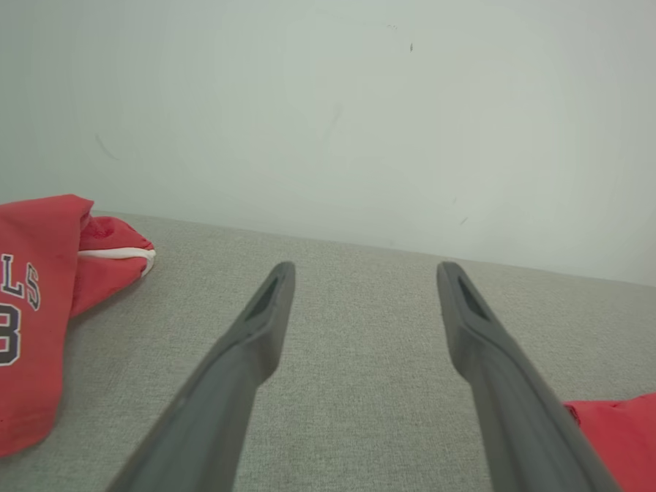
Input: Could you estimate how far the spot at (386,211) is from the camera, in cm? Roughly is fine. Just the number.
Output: 59
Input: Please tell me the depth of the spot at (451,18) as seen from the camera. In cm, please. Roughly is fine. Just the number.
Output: 45
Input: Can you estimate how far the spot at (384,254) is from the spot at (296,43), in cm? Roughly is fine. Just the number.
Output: 30
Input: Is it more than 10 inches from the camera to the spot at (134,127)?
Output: Yep.
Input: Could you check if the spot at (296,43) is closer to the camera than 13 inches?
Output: Nope.
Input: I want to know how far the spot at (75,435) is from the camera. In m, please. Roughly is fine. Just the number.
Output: 0.20
